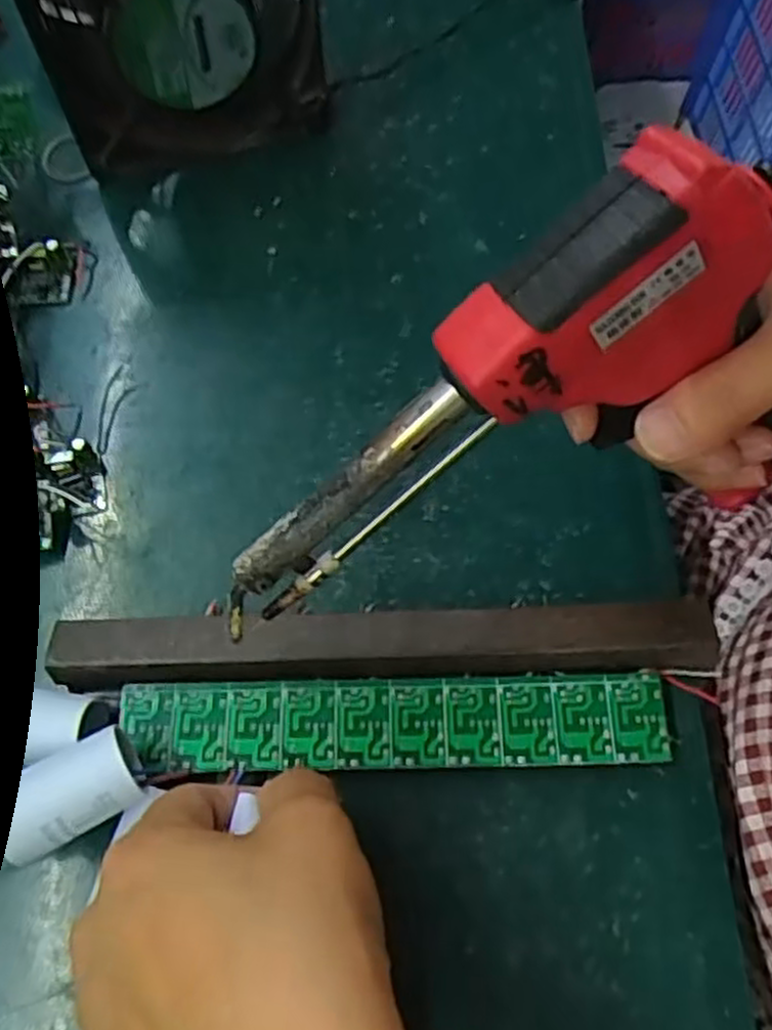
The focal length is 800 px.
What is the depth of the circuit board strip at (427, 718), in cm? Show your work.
Endpoints: (122, 732), (668, 718)
Physical size ≈ 18.9 cm
Apparent size = sqrt((668 - 122)^2 + (732 - 718)^2) = 546 px
Depth = focal length * physical size / apparent size = 800 * 18.9 / 546 = 27.7 cm
